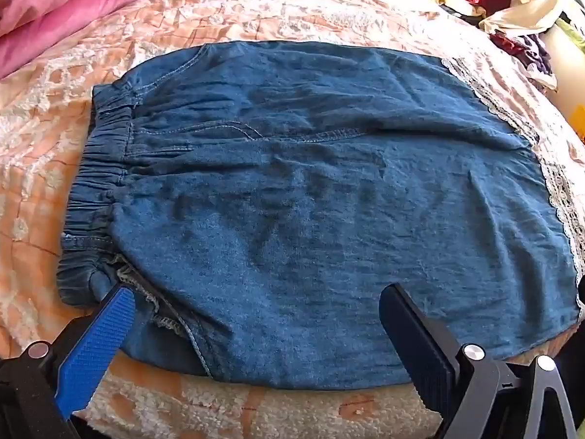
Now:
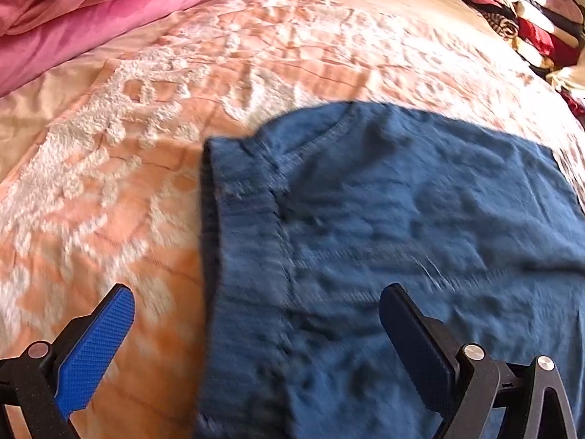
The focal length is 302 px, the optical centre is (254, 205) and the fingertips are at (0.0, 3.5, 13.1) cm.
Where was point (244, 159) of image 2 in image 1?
[113, 92]
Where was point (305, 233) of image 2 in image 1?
[144, 121]
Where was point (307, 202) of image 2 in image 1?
[149, 105]
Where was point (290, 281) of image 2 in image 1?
[127, 145]
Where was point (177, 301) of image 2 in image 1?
[66, 178]
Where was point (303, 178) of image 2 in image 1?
[154, 96]
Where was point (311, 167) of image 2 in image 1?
[161, 89]
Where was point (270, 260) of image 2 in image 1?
[117, 137]
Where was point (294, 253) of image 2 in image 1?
[134, 132]
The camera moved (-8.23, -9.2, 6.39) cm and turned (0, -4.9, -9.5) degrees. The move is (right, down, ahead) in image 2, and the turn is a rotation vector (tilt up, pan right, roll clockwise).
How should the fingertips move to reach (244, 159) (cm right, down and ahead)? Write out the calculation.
Match in image 1: (113, 92)
Lens distortion: too large to triangulate
Depth by eye ~ 18.6 cm
Right of the camera = (x - centre x) * depth / focal length = (244 - 254) * 18.6 / 302 = -0.6 cm
Down from the camera = (y - centre y) * depth / focal length = (159 - 205) * 18.6 / 302 = -2.8 cm
From the fingertips = (right, down, depth) - fingertips = (-0.6, -2.8, 18.6) - (0.0, 3.5, 13.1) = (-0.6, -6.3, 5.5) cm
Between the fingers? no
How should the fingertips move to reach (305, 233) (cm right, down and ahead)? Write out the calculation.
Match in image 1: (144, 121)
Lens distortion: too large to triangulate
Depth by eye ~ 16.1 cm
Right of the camera = (x - centre x) * depth / focal length = (305 - 254) * 16.1 / 302 = 2.7 cm
Down from the camera = (y - centre y) * depth / focal length = (233 - 205) * 16.1 / 302 = 1.5 cm
From the fingertips = (right, down, depth) - fingertips = (2.7, 1.5, 16.1) - (0.0, 3.5, 13.1) = (2.7, -2.0, 3.0) cm
Between the fingers? no
